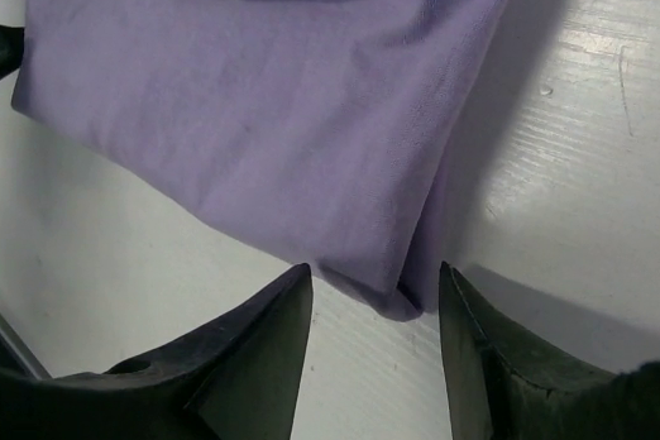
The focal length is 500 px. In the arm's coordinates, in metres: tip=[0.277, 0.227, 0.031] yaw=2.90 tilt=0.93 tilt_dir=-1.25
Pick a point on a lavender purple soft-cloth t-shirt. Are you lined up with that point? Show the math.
Lavender purple soft-cloth t-shirt: pixel (275, 66)
Where the gripper would land, going straight down: (373, 277)
Gap right in the picture ≈ -0.044 m
Gap up in the picture ≈ 0.066 m
Picture right, in the arm's axes = (cos(yaw), sin(yaw)) = (cos(2.90), sin(2.90)) = (-0.971, 0.239)
Picture up, in the arm's axes = (-sin(yaw), cos(yaw)) = (-0.239, -0.971)
Move = gap right × picture right + gap up × picture up = -0.044 × (-0.971, 0.239) + 0.066 × (-0.239, -0.971) = (0.027, -0.075) m
Target = tip + move = (0.277, 0.227) + (0.027, -0.075) = (0.304, 0.152) m
Length of the move = √(0.027² + (-0.075)²) = 0.080 m
Lined up (within 0.02 m)? 0.080 ≥ 0.02, so no
